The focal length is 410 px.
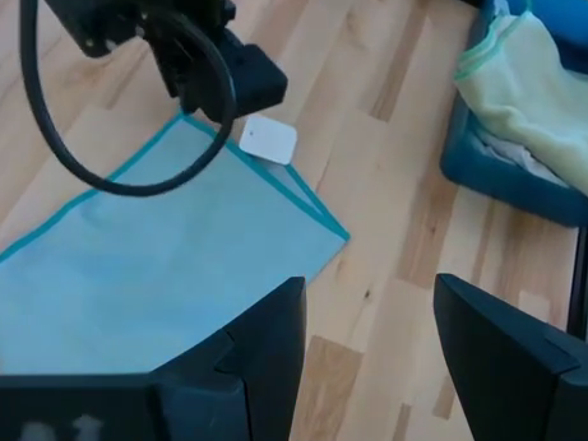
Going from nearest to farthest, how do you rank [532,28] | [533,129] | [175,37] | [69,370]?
[175,37], [69,370], [533,129], [532,28]

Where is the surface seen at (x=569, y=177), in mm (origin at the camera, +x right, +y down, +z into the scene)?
(244, -38, 343)

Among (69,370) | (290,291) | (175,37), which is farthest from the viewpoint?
(69,370)

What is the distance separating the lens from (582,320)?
0.38 metres

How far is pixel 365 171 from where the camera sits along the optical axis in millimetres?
402

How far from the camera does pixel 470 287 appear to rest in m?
0.09

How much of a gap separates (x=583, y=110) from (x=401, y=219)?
241mm

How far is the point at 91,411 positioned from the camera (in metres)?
0.04

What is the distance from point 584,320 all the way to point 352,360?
23.9cm

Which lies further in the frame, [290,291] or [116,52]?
[116,52]

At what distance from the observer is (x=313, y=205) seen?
38.2 centimetres

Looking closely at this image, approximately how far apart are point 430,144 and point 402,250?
123 millimetres

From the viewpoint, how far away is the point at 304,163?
39.6cm

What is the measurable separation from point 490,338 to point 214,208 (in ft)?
1.04

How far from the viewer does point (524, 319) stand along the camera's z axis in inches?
2.92

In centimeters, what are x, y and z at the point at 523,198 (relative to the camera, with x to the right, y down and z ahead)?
(22.7, -2.2, 38.8)

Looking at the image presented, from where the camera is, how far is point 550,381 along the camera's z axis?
0.182ft

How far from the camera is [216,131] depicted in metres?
0.39

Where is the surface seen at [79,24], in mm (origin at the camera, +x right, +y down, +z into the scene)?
(-117, -108, 237)

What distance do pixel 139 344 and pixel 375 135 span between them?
28.6 cm

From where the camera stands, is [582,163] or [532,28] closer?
[582,163]

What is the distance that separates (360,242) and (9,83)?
0.34 m
